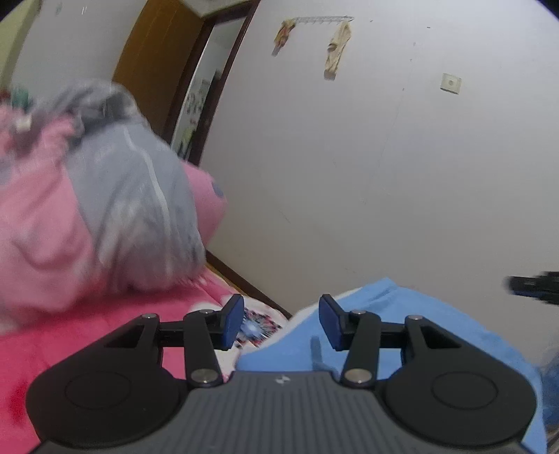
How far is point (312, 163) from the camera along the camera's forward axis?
4.115 ft

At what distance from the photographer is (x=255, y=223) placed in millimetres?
1504

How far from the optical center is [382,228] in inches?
42.11

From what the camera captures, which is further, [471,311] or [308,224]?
[308,224]

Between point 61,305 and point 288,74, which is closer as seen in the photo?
point 61,305

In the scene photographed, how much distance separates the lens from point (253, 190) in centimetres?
149.8

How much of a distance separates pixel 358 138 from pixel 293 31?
881 mm

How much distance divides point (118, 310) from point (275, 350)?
37.3cm

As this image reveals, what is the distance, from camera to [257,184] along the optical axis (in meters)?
1.476

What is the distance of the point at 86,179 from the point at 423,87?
1241 millimetres

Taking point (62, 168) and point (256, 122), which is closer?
point (62, 168)

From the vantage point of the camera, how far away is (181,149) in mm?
2310

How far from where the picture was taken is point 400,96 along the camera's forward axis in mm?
954

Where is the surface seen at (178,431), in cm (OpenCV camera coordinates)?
(-2.1, 4.0, 3.9)

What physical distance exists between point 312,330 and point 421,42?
1360 millimetres

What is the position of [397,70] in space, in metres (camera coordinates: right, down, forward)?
(0.541, -0.783, 0.940)

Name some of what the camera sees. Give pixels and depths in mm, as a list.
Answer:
- light blue garment [406, 304]: 234 mm
- white wall [384, 157]: 1037 mm
- pink floral bed sheet [70, 342]: 277 mm

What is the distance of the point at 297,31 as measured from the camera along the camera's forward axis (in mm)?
1229
